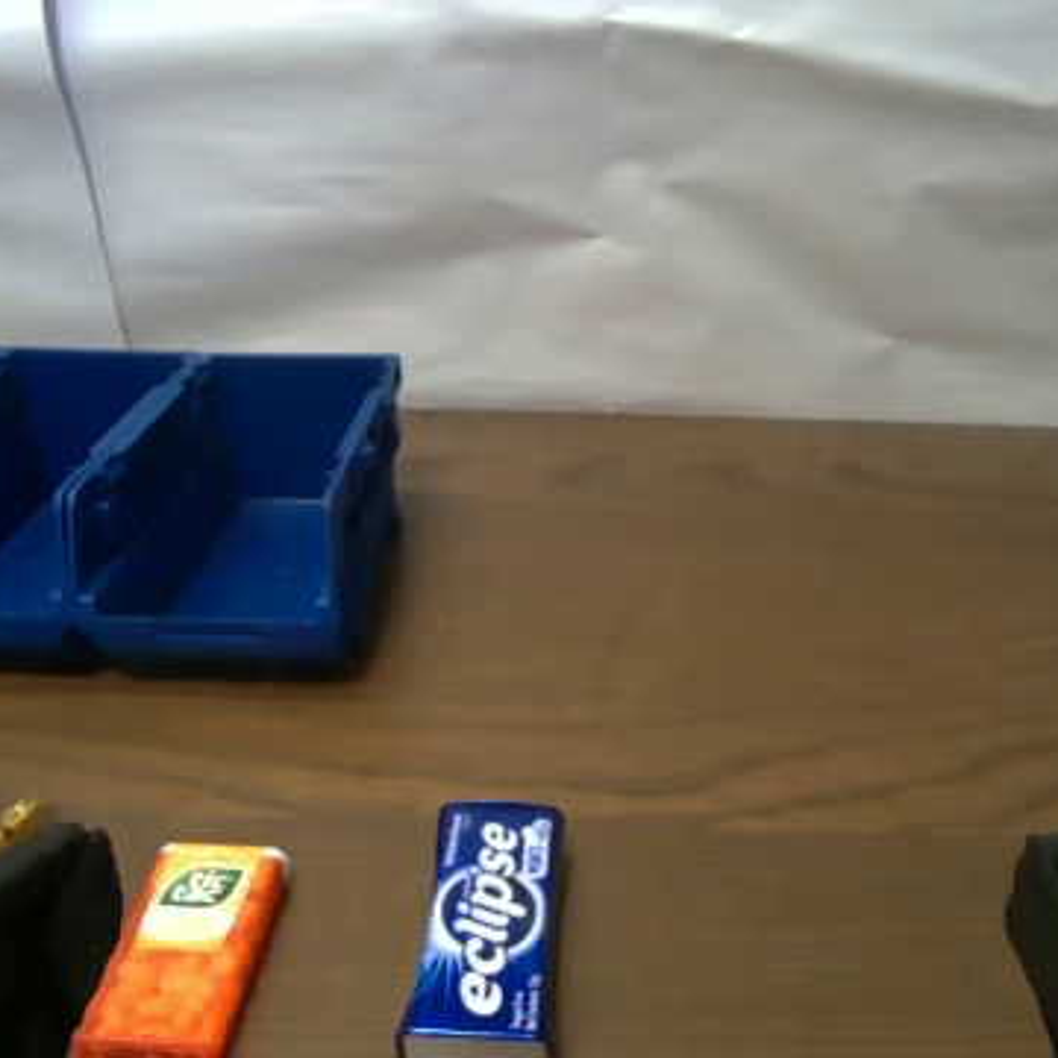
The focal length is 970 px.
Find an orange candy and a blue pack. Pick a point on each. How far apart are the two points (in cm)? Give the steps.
Orange candy: pixel (183, 965), depth: about 25.2 cm
Blue pack: pixel (483, 985), depth: about 24.0 cm
Offset in the image plane: about 8.0 cm
Depth offset = 25.2 - 24.0 = 1.2 cm
Straight-line distance = sqrt(offset in the image plane^2 + depth offset^2) = sqrt(8.0^2 + 1.2^2) = 8.1 cm
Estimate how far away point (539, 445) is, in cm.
57.7
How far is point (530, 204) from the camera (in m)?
0.539
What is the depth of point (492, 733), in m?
0.357
